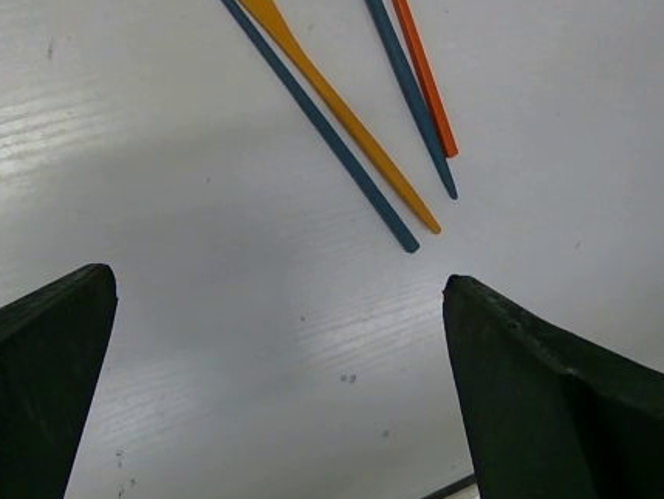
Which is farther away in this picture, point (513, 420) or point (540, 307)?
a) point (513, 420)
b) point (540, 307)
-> b
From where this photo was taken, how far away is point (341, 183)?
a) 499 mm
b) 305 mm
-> b
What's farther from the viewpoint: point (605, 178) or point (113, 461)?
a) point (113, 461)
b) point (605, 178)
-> b
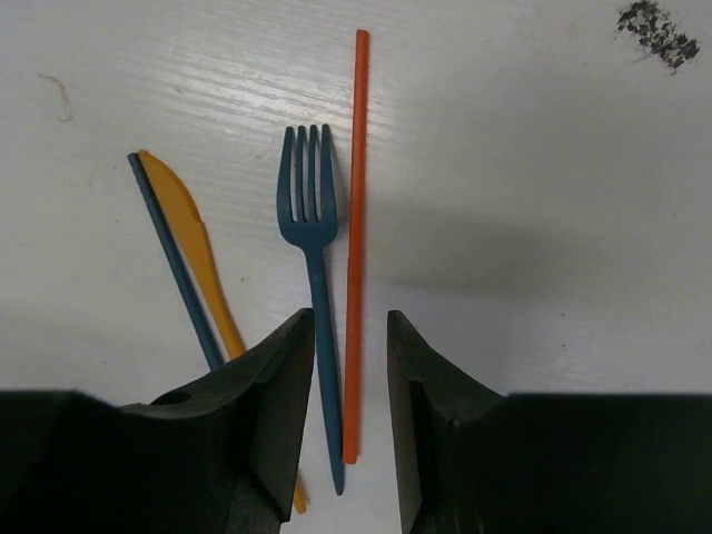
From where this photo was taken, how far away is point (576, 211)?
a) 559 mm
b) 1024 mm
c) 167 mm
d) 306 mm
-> c
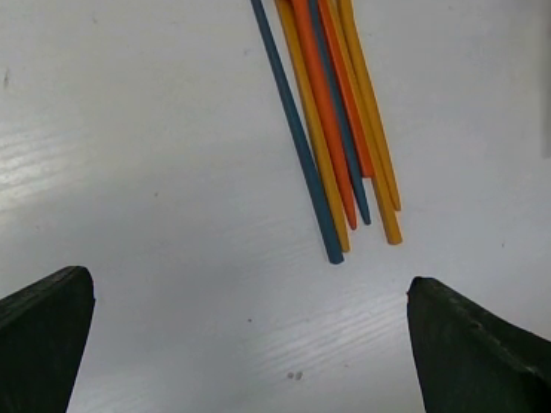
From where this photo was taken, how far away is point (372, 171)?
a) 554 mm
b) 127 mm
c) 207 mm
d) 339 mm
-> d
